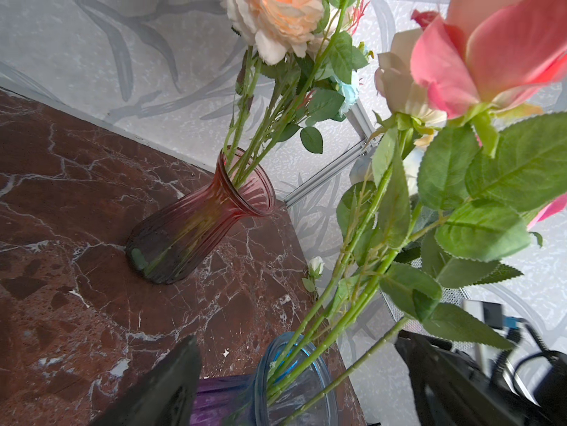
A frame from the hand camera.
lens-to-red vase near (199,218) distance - 32 centimetres
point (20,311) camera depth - 27 centimetres
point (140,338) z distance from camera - 33 centimetres
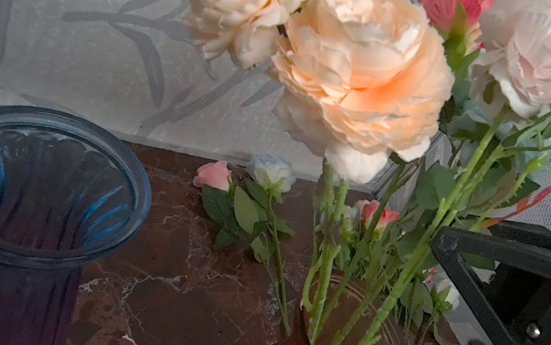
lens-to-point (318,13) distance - 14 centimetres
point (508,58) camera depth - 18 centimetres
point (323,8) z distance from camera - 13 centimetres
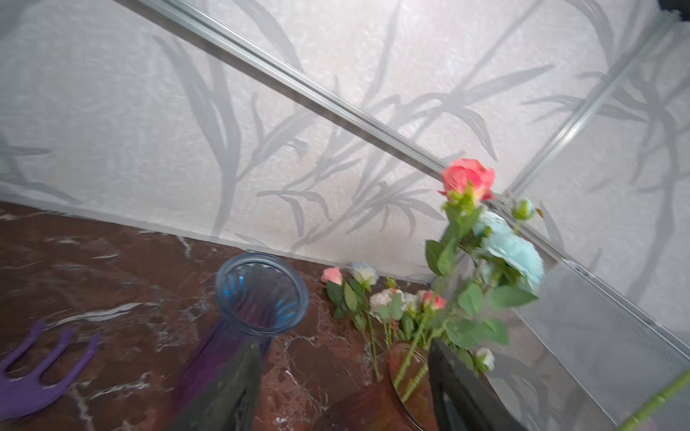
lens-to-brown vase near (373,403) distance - 29 centimetres
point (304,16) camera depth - 42 centimetres
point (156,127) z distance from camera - 45 centimetres
